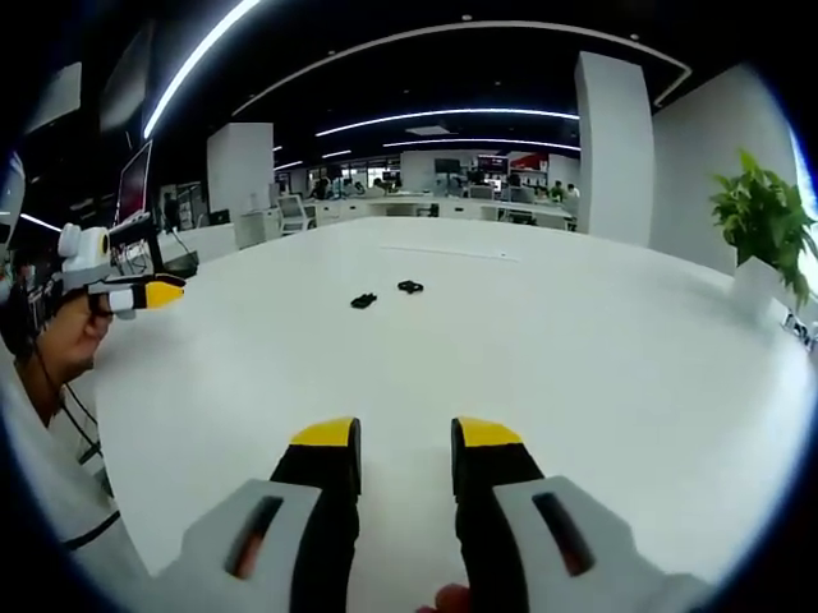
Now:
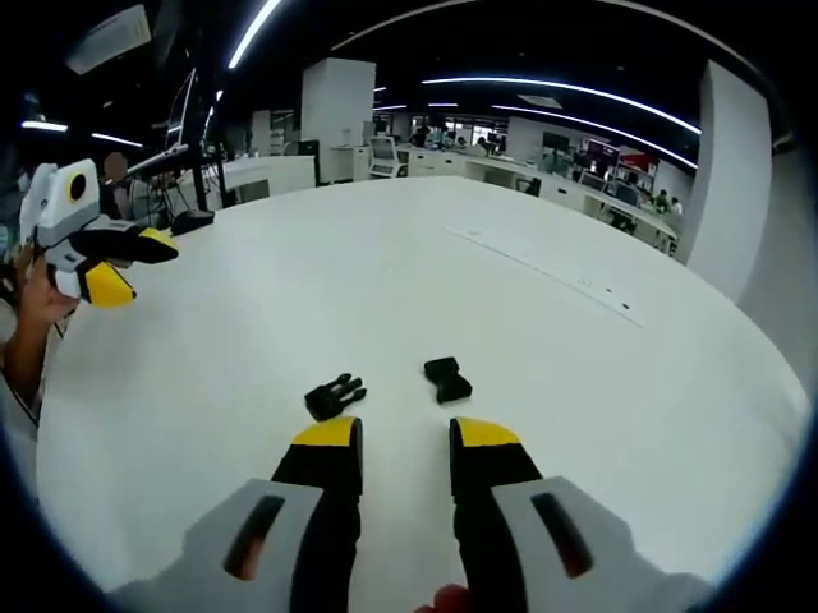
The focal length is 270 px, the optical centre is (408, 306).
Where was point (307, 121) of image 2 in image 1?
[214, 191]
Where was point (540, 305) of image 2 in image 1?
[446, 264]
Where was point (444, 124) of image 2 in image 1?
[339, 173]
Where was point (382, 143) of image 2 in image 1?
[288, 202]
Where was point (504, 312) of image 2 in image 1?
[427, 269]
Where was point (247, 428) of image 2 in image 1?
[325, 324]
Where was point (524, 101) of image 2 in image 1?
[413, 134]
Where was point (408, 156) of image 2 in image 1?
[314, 210]
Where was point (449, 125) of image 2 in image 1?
[344, 173]
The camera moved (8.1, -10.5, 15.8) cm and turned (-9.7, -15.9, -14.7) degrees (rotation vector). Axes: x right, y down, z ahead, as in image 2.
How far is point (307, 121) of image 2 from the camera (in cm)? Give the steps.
Match in image 1: (214, 191)
Lens distortion: too large to triangulate
Estimated depth ≈ 364.6 cm
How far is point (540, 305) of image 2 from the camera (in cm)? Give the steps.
Match in image 1: (446, 264)
Lens distortion: too large to triangulate
Estimated depth ≈ 22.3 cm
